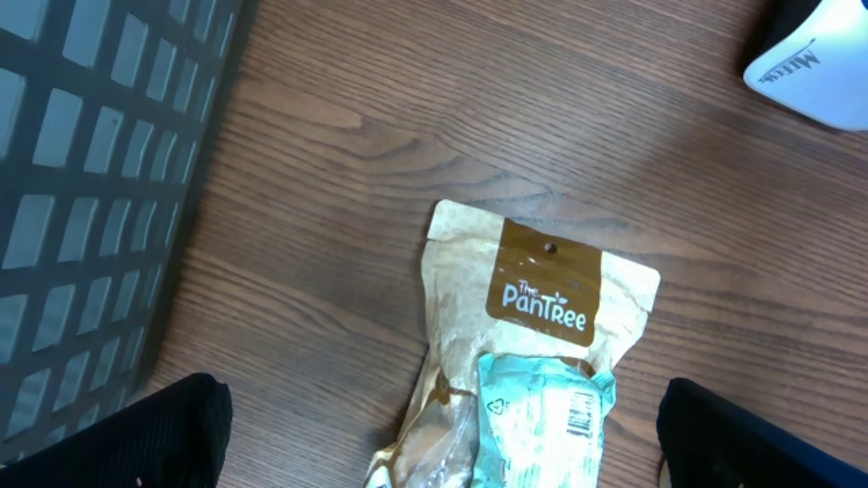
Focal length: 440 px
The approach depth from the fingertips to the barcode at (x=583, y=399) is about 0.107 m.
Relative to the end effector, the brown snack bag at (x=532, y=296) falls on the right.
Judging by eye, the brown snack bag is 0.258 m from the camera.
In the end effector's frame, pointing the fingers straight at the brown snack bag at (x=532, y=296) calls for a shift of 0.057 m right and 0.068 m down.
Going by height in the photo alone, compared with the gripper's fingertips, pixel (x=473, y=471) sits lower.
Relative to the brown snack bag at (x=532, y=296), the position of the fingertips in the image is lower.
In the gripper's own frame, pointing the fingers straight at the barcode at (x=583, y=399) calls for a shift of 0.081 m right and 0.108 m down.
